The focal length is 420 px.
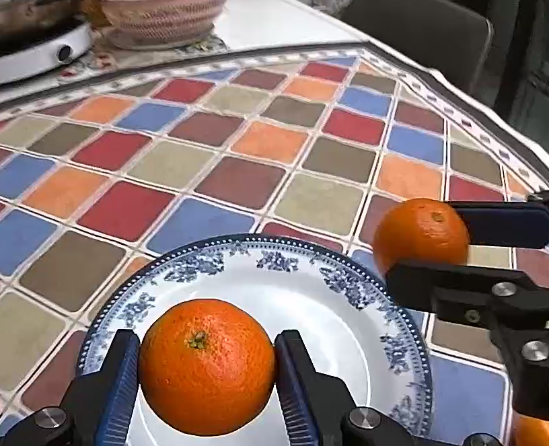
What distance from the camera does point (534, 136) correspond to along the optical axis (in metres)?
1.292

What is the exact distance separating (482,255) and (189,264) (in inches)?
9.84

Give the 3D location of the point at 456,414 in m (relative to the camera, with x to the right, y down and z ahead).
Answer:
(0.121, 0.119, 0.227)

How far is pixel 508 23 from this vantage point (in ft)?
4.105

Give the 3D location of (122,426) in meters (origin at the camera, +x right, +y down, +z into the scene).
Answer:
(-0.034, 0.047, 0.083)

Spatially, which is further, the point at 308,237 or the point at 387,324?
the point at 308,237

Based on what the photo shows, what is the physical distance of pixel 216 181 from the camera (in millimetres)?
378

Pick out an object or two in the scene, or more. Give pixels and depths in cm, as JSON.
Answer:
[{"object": "electric hot pot", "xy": [23, 48], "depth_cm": 51.2}, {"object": "chequered tablecloth", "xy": [144, 176], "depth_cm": 38.0}]

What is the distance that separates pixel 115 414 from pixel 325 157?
36.8 centimetres

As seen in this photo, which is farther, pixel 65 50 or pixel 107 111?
pixel 65 50

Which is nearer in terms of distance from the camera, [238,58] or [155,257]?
[155,257]

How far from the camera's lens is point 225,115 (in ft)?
1.549

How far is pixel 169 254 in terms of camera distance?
0.953 feet

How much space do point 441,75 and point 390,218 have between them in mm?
577

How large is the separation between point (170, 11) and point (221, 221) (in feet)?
1.367

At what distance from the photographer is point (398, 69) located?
0.632 m

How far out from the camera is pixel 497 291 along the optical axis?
0.354ft

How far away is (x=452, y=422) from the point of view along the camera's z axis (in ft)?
0.732
